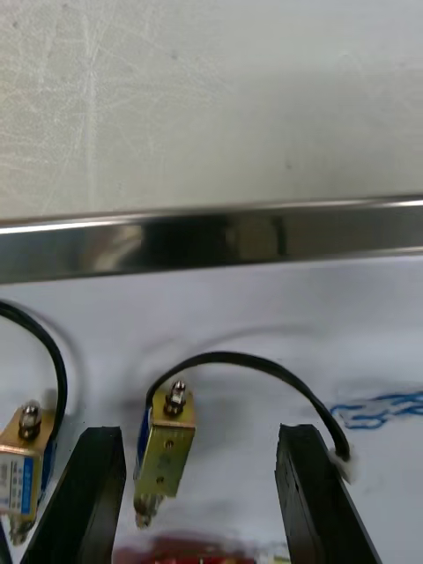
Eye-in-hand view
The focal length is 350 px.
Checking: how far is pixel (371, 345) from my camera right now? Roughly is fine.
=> roughly 12cm
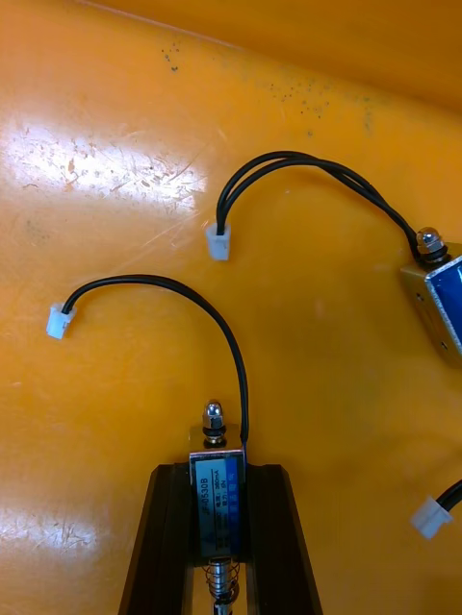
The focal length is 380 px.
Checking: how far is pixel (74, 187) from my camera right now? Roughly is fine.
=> roughly 10cm
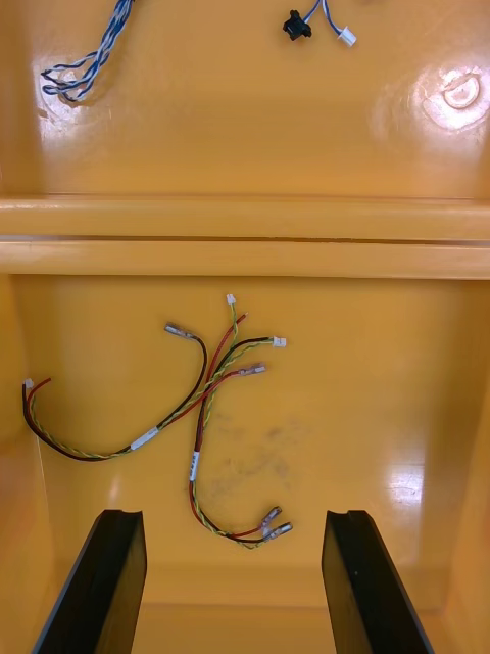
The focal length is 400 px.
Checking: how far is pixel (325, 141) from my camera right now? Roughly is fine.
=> roughly 22cm
